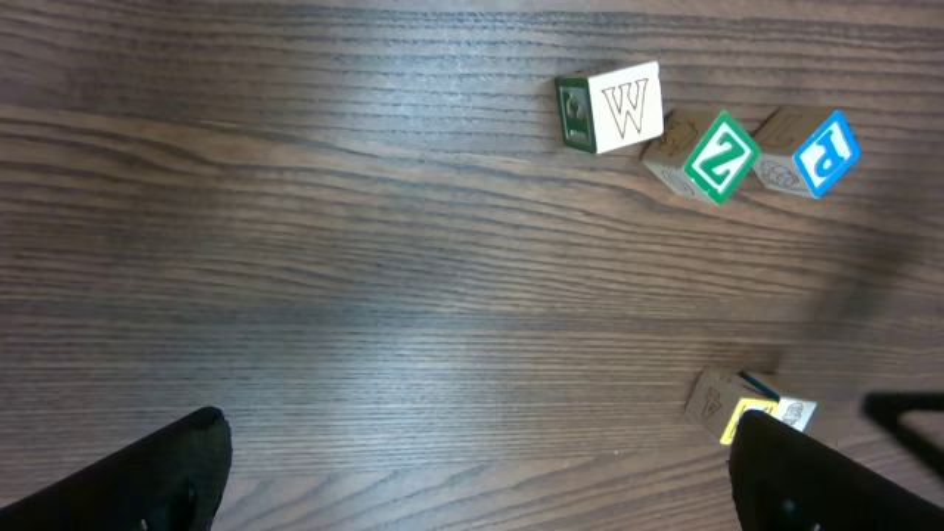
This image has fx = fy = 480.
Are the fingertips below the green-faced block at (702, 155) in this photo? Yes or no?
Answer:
yes
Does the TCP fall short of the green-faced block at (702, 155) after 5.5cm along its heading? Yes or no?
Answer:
yes
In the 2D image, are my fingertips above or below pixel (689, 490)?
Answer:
above
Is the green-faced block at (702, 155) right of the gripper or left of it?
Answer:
right
